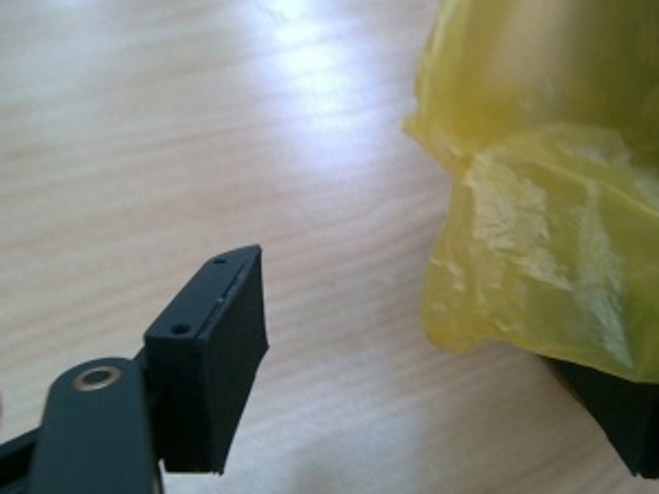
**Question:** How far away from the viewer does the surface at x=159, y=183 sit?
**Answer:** The camera sees the surface at x=159, y=183 at a depth of 212 mm.

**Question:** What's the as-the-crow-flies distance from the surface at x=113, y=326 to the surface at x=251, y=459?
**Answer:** The distance of the surface at x=113, y=326 from the surface at x=251, y=459 is about 69 mm.

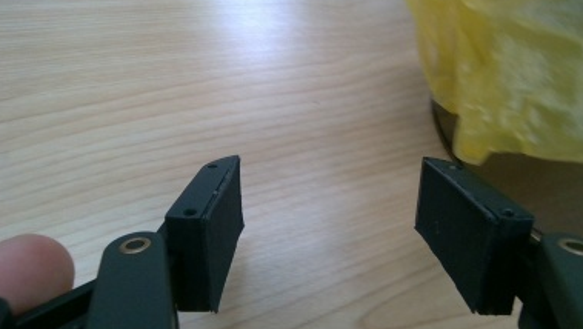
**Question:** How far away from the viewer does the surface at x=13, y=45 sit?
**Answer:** The camera sees the surface at x=13, y=45 at a depth of 169 mm.

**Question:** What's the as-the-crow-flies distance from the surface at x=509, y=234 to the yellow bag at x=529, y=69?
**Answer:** The distance of the surface at x=509, y=234 from the yellow bag at x=529, y=69 is about 60 mm.

